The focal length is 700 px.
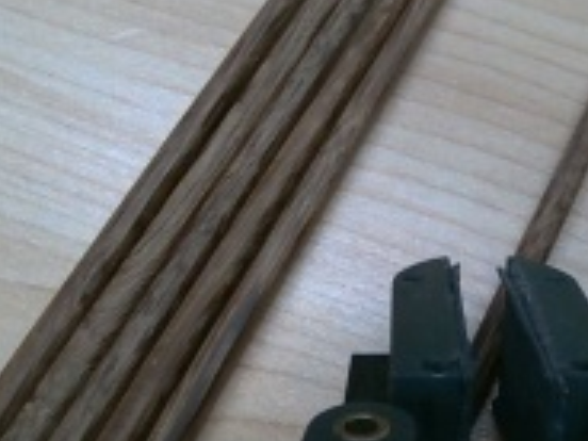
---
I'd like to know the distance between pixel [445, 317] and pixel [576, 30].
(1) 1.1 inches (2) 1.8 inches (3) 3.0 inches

(3)

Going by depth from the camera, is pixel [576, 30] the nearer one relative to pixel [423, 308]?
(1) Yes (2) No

(2)

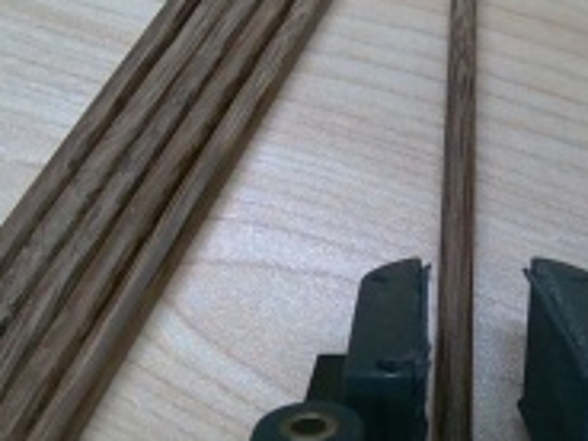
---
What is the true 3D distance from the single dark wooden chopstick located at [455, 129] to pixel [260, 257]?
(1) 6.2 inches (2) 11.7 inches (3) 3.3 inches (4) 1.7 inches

(4)

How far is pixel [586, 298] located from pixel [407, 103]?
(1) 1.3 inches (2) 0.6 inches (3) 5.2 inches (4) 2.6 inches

(4)

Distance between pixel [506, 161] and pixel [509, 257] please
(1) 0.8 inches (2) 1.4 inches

(1)

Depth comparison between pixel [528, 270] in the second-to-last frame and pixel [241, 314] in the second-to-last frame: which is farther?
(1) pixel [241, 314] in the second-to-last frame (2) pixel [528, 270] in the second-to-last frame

(1)

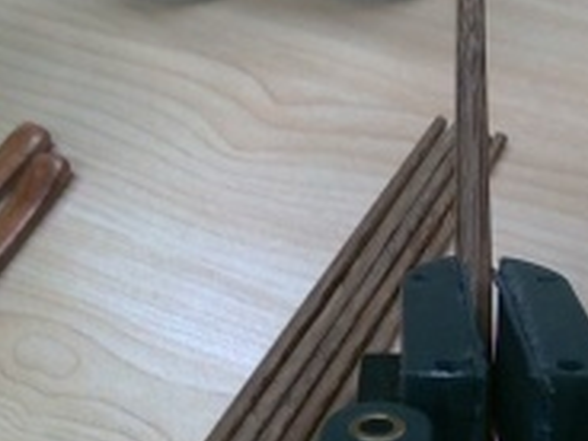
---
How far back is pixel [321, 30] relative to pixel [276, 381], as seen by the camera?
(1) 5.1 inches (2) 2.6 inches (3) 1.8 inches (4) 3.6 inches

(4)

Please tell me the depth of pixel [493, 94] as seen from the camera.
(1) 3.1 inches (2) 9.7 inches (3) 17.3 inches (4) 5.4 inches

(2)

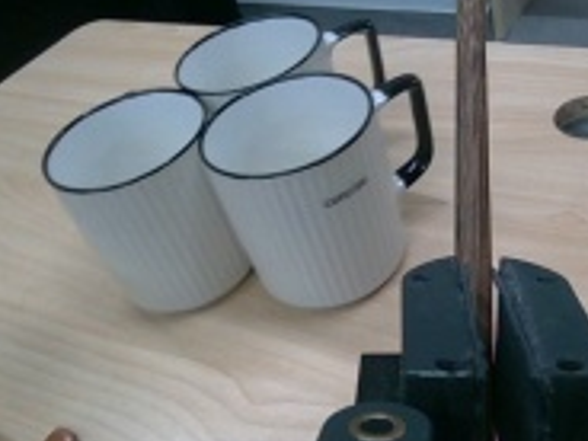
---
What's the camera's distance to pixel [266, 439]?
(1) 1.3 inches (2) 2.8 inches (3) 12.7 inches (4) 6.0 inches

(3)

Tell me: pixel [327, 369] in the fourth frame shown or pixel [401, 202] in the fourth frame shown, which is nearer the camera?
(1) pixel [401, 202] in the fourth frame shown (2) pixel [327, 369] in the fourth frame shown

(2)

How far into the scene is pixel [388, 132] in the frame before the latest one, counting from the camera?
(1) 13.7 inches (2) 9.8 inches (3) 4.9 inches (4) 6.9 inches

(2)

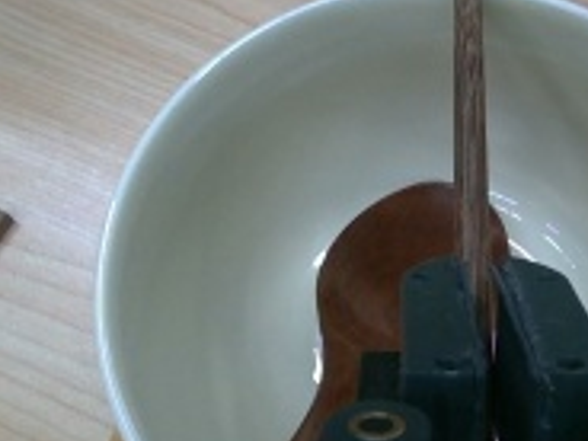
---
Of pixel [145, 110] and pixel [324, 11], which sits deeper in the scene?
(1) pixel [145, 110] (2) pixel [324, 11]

(1)

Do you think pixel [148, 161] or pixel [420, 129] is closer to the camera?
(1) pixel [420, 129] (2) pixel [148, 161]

(2)

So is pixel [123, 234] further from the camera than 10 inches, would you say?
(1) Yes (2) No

(2)

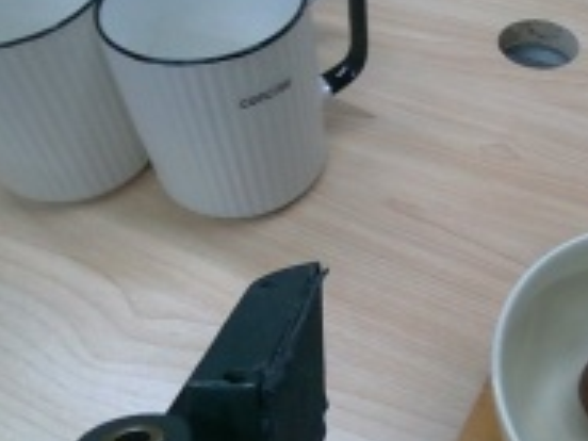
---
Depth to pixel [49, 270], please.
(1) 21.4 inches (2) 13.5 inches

(2)

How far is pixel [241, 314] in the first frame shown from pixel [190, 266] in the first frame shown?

0.5 inches

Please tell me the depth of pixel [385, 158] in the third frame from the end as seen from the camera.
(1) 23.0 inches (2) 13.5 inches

(2)

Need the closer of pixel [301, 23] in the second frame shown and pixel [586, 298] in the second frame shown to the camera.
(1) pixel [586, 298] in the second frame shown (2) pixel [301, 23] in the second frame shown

(1)

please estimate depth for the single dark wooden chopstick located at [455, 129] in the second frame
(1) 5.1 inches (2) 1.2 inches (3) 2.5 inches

(1)

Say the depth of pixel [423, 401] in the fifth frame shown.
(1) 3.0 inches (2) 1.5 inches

(1)

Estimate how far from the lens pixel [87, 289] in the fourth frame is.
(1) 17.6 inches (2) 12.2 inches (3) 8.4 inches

(1)

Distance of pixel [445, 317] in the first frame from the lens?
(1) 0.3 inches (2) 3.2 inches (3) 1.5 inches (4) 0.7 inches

(2)

